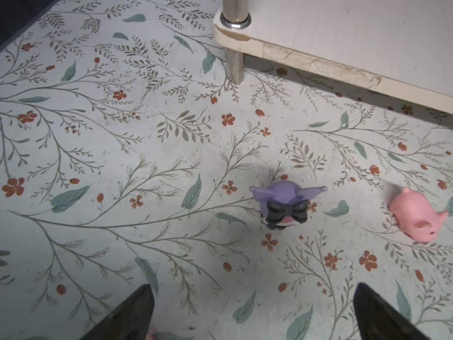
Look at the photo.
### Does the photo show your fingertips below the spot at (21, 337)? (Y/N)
N

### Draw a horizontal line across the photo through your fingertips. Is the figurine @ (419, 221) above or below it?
above

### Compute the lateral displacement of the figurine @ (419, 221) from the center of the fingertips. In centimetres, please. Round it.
right 15 cm

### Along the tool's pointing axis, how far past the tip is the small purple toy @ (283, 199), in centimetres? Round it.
approx. 7 cm

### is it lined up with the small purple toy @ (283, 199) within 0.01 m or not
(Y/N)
N

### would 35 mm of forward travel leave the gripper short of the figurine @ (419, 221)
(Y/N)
Y

